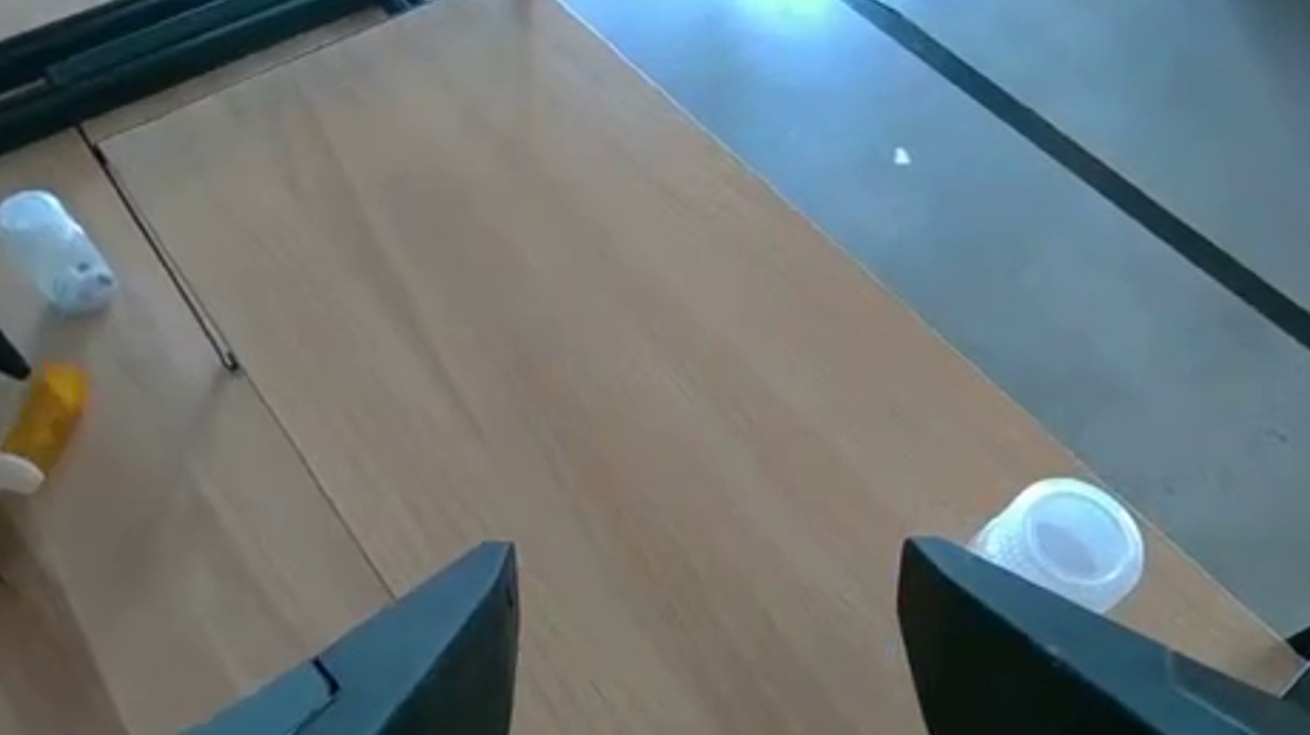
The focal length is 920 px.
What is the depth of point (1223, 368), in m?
1.53
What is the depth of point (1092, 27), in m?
1.99
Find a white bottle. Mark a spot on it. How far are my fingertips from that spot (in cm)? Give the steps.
Where the fingertips would meet: at (726, 573), depth ≈ 10.9 cm
White bottle: at (44, 240), depth ≈ 45.3 cm
Ahead = object depth − fingertip depth = 45.3 − 10.9 = 34.4 cm
Right of the fingertips ≈ -30.4 cm
Down from the fingertips ≈ -10.6 cm
Total distance = √(ahead² + right² + down²) = √(34.4² + (-30.4)² + (-10.6)²) = 47.1 cm
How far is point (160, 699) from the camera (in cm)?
38.5
